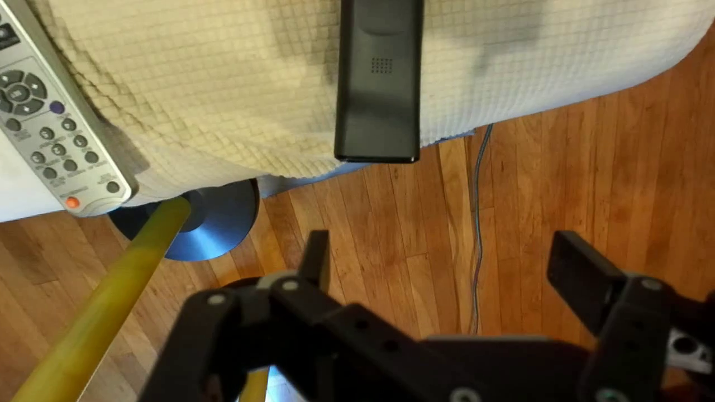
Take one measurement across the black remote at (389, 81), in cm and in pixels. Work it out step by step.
Physical size ≈ 4.8 cm
Opposite edges: (338, 80), (420, 82)
Size in pixels = √((420 − 338)² + (82 − 80)²) = 82 px
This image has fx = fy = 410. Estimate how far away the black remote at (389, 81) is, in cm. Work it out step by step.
Depth = focal length × physical size / size in pixels = 410 × 4.8 / 82 = 24.0 cm
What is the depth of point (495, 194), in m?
1.05
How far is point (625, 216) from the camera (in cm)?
112.9
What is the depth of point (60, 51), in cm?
23.7
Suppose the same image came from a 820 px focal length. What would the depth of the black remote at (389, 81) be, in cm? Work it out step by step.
Depth = focal length × physical size / size in pixels = 820 × 4.8 / 82 = 48.0 cm
